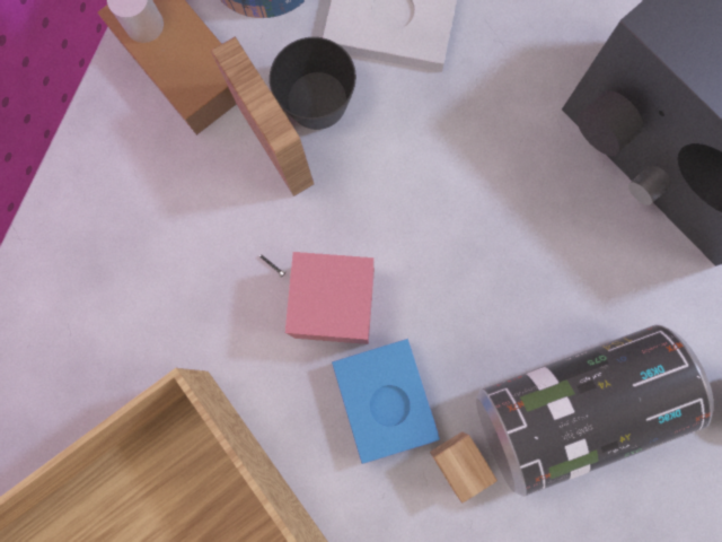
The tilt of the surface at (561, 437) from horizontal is 9 deg.
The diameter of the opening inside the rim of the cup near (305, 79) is 0.05 m.
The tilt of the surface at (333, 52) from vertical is 11 deg.
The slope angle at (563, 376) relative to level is 49 deg.
